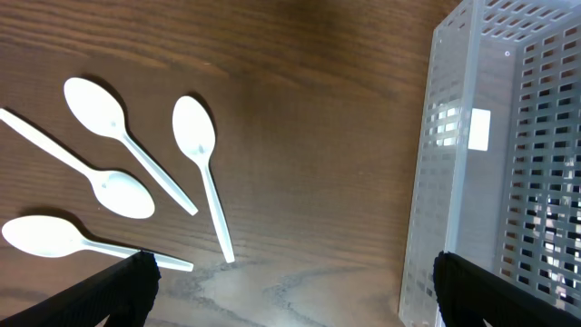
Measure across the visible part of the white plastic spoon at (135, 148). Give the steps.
Real size ≈ 17.2 cm
Edges: (67, 80), (196, 209)
Size in the image = √((196 - 67)² + (209 - 80)²) = 182 px
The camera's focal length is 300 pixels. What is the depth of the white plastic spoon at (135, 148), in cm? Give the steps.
Distance from the camera = focal length · real size / size in the image = 300 · 17.2 / 182 = 28.4 cm
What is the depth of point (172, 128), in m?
0.292
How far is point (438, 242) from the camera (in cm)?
25.2
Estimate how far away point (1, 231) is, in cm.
27.5
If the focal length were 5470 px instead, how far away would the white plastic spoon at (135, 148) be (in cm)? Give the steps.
Distance from the camera = focal length · real size / size in the image = 5470 · 17.2 / 182 = 516.9 cm
